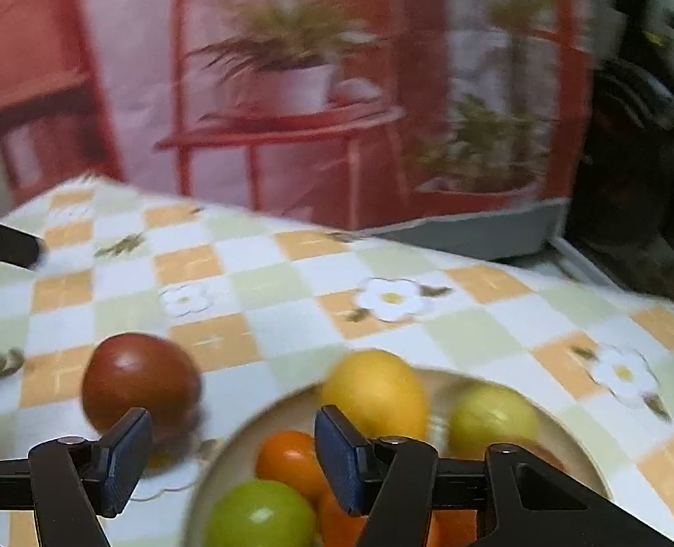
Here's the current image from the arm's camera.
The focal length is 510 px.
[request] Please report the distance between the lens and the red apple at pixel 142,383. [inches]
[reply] 9
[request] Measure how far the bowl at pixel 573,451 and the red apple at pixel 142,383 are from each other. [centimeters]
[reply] 22
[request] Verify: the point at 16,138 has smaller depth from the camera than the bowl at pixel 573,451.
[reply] No.
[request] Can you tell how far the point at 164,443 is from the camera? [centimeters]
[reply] 26
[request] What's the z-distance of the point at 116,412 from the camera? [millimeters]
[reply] 223
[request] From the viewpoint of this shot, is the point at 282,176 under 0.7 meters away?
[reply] No.
